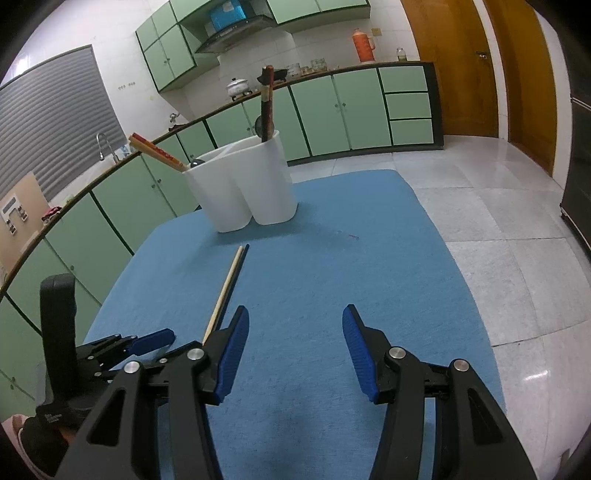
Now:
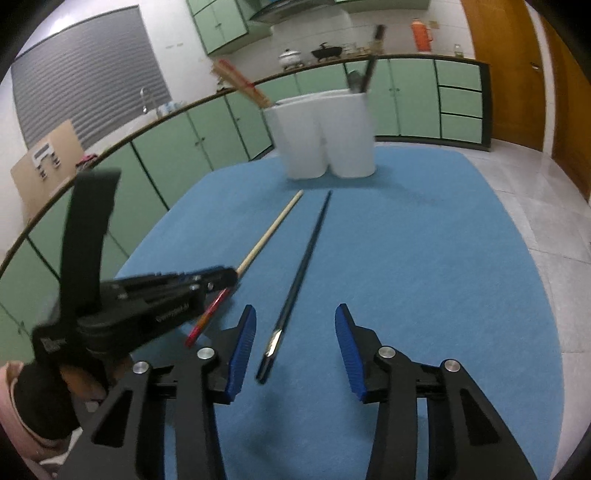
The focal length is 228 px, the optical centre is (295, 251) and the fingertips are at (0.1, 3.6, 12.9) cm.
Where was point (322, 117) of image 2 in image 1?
[234, 173]
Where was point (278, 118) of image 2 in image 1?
[195, 179]
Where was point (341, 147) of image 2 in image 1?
[258, 197]
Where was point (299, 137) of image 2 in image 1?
[218, 193]
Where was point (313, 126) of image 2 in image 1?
[228, 182]
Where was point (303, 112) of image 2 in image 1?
[216, 170]
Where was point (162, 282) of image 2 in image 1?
[122, 348]
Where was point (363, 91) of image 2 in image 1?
[266, 139]
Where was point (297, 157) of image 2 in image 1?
[220, 212]
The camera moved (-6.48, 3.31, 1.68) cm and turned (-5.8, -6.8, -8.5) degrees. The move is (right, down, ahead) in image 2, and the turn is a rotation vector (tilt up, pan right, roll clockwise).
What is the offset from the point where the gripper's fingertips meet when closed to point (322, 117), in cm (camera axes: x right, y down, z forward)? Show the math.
Same point in image 1: (234, 173)
Lens distortion: too large to triangulate
Estimated depth ~ 25.7 cm
Right of the camera ~ 3.5 cm
Down from the camera ~ -17.3 cm
Offset = (right, down, depth) - fingertips = (3.5, -17.3, 25.7) - (0.1, 3.6, 12.9) = (3.4, -20.9, 12.8) cm
Between the fingers? no
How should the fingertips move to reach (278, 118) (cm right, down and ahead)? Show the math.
Same point in image 1: (195, 179)
Lens distortion: too large to triangulate
Estimated depth ~ 26.9 cm
Right of the camera ~ -2.3 cm
Down from the camera ~ -17.9 cm
Offset = (right, down, depth) - fingertips = (-2.3, -17.9, 26.9) - (0.1, 3.6, 12.9) = (-2.4, -21.5, 14.0) cm
Between the fingers? no
